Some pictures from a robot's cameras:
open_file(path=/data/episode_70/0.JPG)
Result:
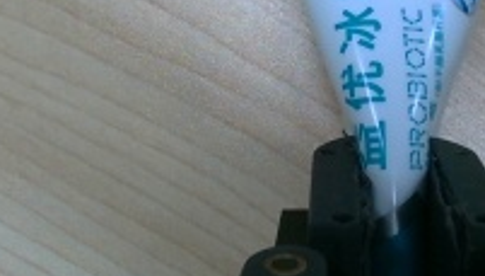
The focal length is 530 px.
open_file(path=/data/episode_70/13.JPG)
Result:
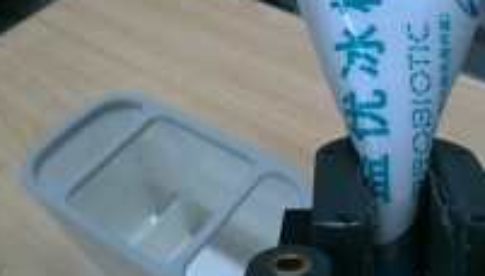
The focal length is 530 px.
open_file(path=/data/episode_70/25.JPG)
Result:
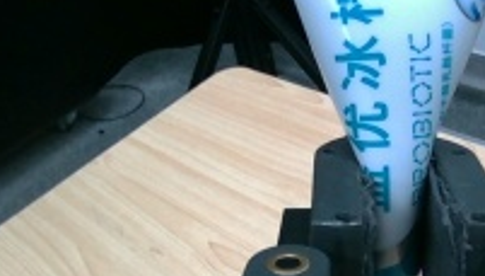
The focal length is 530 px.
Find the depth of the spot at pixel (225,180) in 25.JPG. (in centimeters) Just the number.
42.7

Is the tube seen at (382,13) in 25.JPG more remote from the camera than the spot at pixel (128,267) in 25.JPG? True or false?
False

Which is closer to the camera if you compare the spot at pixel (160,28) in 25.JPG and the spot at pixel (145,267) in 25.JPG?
spot at pixel (145,267) in 25.JPG

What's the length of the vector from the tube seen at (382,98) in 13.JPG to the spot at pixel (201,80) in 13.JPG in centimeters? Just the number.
41.3

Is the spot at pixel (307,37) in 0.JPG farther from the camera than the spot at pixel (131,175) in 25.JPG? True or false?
False

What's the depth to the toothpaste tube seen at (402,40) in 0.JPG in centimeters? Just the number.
8.3

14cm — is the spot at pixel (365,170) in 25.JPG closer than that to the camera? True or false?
True

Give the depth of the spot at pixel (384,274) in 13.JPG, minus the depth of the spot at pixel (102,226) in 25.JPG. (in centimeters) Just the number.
-33.0

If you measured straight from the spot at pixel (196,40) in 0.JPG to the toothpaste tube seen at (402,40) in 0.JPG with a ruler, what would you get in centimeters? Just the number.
5.6

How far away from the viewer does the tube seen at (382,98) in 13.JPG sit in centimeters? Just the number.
8.0

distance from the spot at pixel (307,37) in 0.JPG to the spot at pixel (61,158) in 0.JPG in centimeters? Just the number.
6.3

